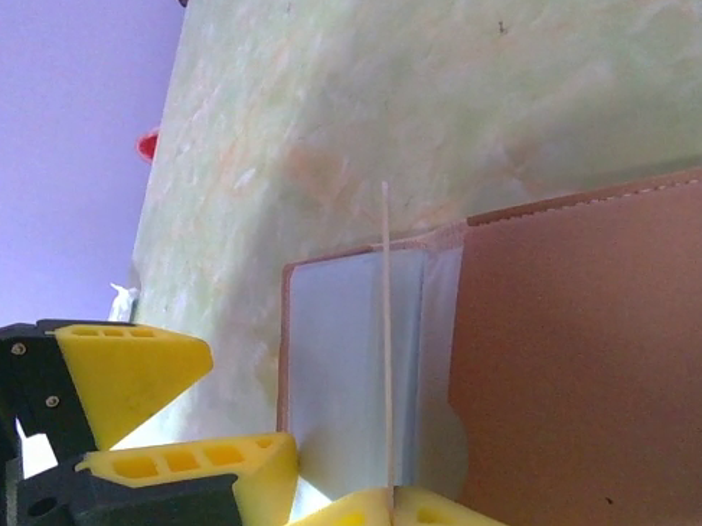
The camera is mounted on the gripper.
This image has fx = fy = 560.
Distance (the spot at pixel <172, 489>, the card holder at <607, 382>): 10.3 centimeters
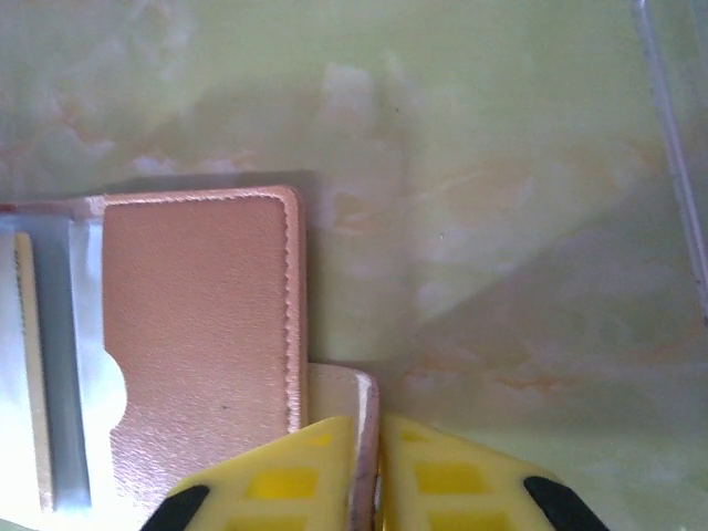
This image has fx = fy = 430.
Distance (the spot at pixel <157, 501>, the card holder at <198, 320>): 5.3 centimeters
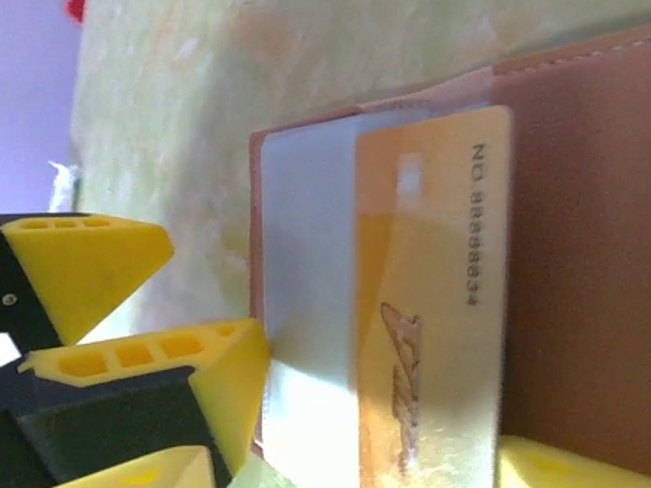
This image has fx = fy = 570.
Distance (the spot at pixel <194, 193>, the inserted card at <434, 305>): 17.9 centimeters
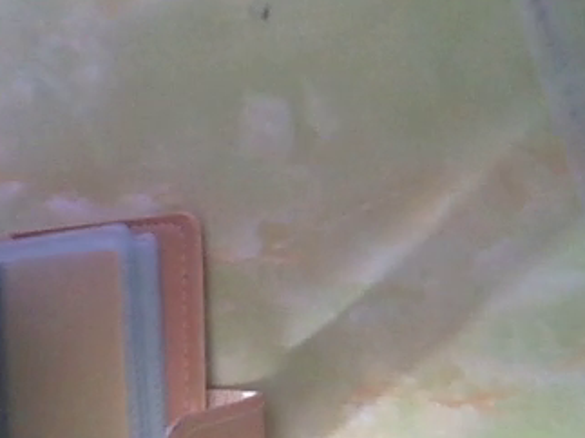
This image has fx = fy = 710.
Distance (the spot at pixel <230, 370>, the spot at pixel <312, 250>): 3.4 centimeters
